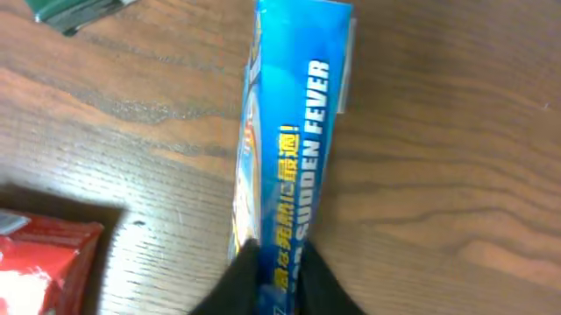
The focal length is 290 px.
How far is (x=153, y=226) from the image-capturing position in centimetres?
17.3

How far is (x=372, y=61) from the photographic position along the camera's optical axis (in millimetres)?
182

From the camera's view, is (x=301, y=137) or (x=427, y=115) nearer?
(x=301, y=137)

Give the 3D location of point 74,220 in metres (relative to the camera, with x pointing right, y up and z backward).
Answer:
(-0.120, -0.038, -0.167)

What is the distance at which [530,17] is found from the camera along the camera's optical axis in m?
0.195

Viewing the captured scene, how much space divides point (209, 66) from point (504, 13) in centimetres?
20.1

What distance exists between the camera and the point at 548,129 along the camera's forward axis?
206 millimetres

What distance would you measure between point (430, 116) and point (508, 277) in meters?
0.141

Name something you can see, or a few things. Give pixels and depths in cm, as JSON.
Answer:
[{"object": "red packet", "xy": [39, 262], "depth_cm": 13.4}]

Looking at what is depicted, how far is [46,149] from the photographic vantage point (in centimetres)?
16.1

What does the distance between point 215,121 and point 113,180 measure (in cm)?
7.0

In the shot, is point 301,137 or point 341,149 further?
point 341,149

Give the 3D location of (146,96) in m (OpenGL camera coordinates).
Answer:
(-0.077, 0.035, -0.165)

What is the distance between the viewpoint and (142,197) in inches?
6.72

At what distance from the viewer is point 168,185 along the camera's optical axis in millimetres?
172

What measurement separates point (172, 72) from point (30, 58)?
0.075 metres

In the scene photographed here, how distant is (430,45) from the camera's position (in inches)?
7.36

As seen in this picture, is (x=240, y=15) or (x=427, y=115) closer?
(x=240, y=15)
